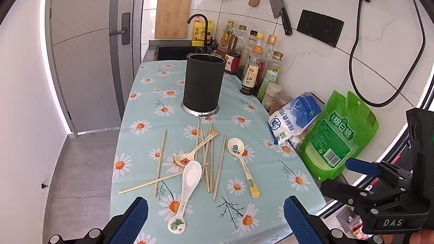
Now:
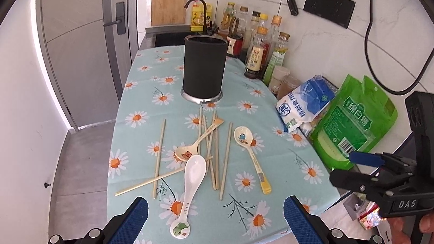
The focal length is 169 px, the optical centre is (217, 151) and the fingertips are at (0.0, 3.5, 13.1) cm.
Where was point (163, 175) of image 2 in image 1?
[162, 178]
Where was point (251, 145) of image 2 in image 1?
[243, 155]
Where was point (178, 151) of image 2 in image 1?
[177, 157]
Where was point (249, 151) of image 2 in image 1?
[241, 160]
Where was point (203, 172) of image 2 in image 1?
[199, 177]
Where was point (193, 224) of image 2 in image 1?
[188, 221]
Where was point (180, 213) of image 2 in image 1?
[177, 211]
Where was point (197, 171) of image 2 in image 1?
[193, 175]
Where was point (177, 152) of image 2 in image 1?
[176, 158]
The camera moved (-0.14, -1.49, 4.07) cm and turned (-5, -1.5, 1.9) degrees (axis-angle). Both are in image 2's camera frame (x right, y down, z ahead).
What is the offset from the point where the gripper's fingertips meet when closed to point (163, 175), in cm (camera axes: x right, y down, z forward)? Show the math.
In image 1: (162, 178)
Lens distortion: too large to triangulate
Estimated depth ≈ 28.2 cm
Right of the camera ≈ -9.6 cm
Down from the camera ≈ 4.3 cm
Offset = (right, down, depth) − fingertips = (-9.6, 4.3, 28.2) − (0.0, 3.5, 13.1) = (-9.6, 0.8, 15.1) cm
Is that point where the fingertips would close? no
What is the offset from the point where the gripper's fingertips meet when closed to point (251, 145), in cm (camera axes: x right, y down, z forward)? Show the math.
In image 1: (243, 155)
Lens distortion: small
Corrected for the turn = (243, 155) rotated by (5, 1.5, -1.9) degrees = (247, 139)
Parallax in y = 139 − 145 = -6 px, too small to triangulate
Estimated depth ≈ 36.5 cm
Right of the camera = (x − centre x) × depth / focal length = (251 − 217) × 36.5 / 169 = 7.3 cm
Down from the camera = (y − centre y) × depth / focal length = (145 − 151) × 36.5 / 169 = -1.3 cm
Offset = (right, down, depth) − fingertips = (7.3, -1.3, 36.5) − (0.0, 3.5, 13.1) = (7.3, -4.8, 23.4) cm
Is that point where the fingertips would close? no
